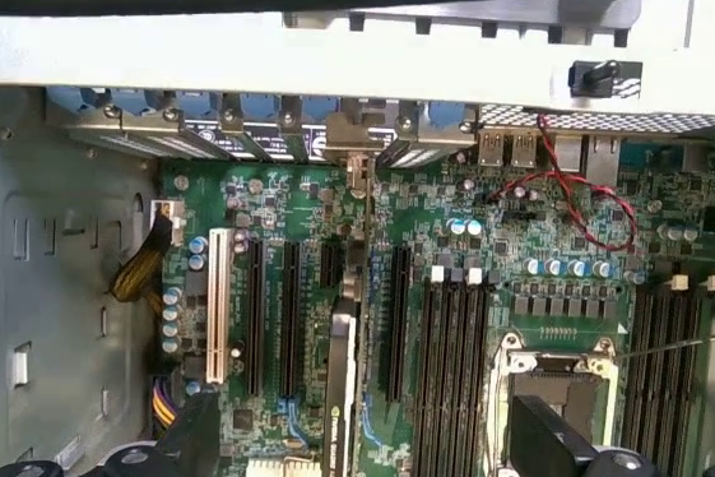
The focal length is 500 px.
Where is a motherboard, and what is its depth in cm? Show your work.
Position in the image: (417, 324)
Endpoints: (165, 357), (706, 335)
Size in the image = √((706 - 165)² + (357 - 335)²) = 541 px
Actual size ≈ 31.8 cm
Depth = focal length · actual size / size in the image = 500 · 31.8 / 541 = 29.4 cm
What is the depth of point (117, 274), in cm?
22.1
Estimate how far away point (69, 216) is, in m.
0.196
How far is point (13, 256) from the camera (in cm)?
16.1
